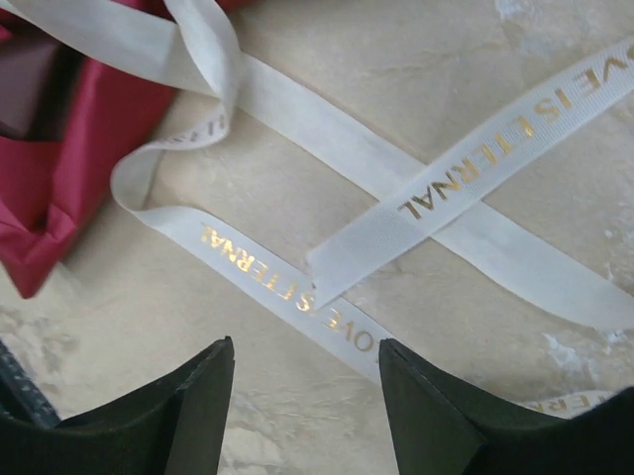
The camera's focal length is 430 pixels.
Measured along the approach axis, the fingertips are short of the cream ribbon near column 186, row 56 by 3.9 inches.
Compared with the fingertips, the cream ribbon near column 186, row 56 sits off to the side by 1.9 inches to the left.
